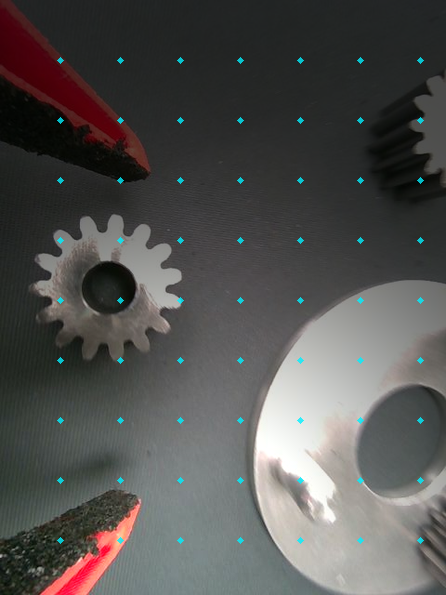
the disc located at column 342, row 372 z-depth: 13.8 cm
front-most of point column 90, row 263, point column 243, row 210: point column 90, row 263
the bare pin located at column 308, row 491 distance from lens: 11.3 cm
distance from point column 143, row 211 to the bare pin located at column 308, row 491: 10.6 cm
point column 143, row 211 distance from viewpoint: 12.4 cm
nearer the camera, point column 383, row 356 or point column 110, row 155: point column 110, row 155
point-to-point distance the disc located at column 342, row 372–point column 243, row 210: 7.2 cm
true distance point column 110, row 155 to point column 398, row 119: 10.4 cm
